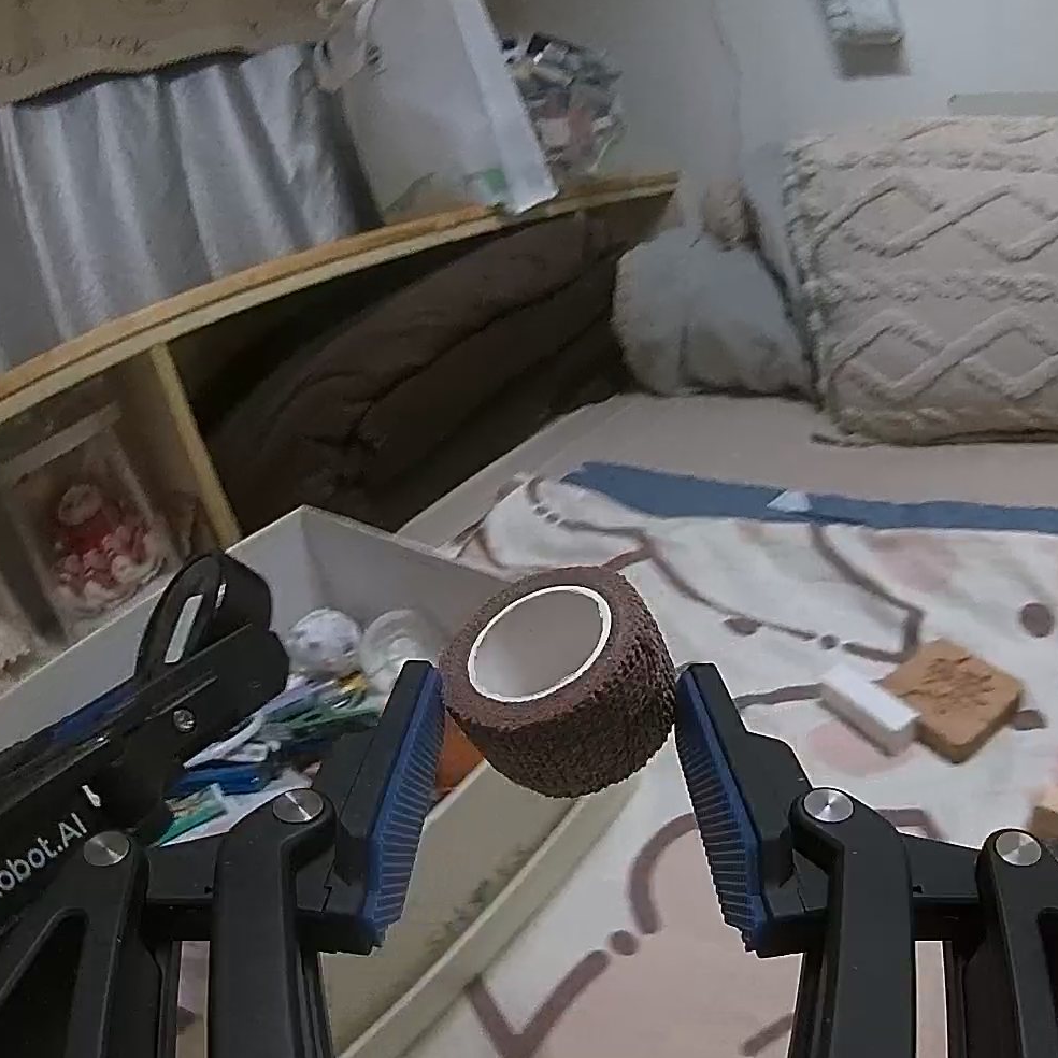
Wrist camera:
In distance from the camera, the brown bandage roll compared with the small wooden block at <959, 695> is closer.
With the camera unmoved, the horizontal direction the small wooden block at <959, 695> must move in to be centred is left.
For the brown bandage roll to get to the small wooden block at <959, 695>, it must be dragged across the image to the right.
